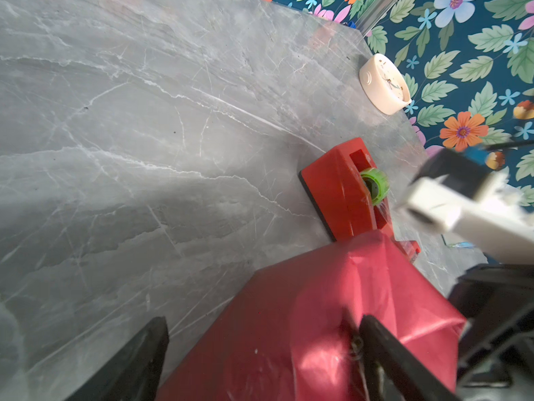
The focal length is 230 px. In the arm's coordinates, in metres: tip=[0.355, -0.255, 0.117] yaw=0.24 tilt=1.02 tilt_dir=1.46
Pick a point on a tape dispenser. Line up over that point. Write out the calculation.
Tape dispenser: pixel (336, 190)
Going straight down, the gripper lands at: (262, 330)
Error right in the image ≈ 0.135 m
Error up in the image ≈ 0.128 m
Image right, in the arm's axes = (cos(yaw), sin(yaw)) = (cos(0.24), sin(0.24)) = (0.971, 0.238)
Image up, in the arm's axes = (-sin(yaw), cos(yaw)) = (-0.238, 0.971)
Move = error right * image right + error up * image up = 0.135 * (0.971, 0.238) + 0.128 * (-0.238, 0.971) = (0.101, 0.156) m
New position = tip + move = (0.355, -0.255) + (0.101, 0.156) = (0.456, -0.099) m
Distance to move = sqrt(0.101^2 + 0.156^2) = 0.186 m
Lined up already (within 0.02 m)? 0.186 >= 0.02, so no
